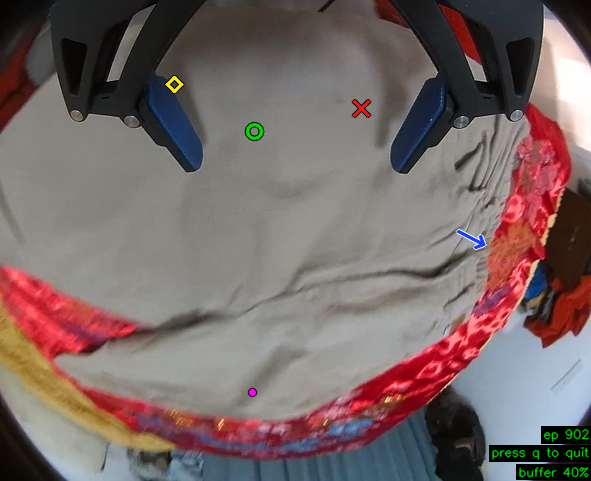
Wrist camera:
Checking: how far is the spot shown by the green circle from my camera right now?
about 10.7 cm
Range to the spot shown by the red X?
about 10.1 cm
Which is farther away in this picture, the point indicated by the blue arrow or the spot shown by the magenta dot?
the spot shown by the magenta dot
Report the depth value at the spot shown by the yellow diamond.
about 8.9 cm
